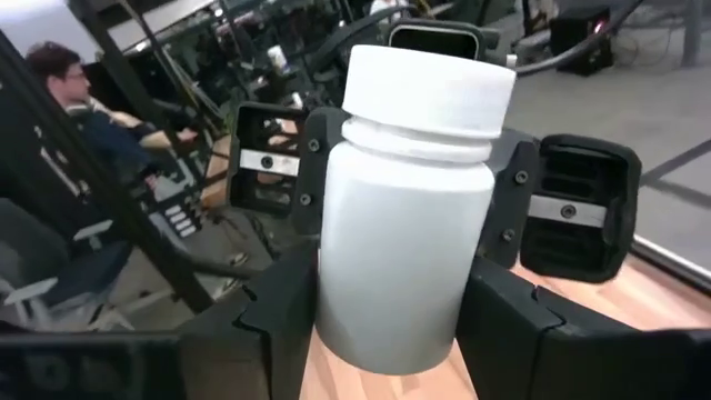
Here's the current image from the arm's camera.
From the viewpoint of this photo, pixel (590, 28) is two hundred ninety centimetres away.
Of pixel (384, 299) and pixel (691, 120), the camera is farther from pixel (691, 120).
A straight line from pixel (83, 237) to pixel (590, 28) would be four hundred twenty centimetres long.
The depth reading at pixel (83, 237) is two hundred fifty-six centimetres.
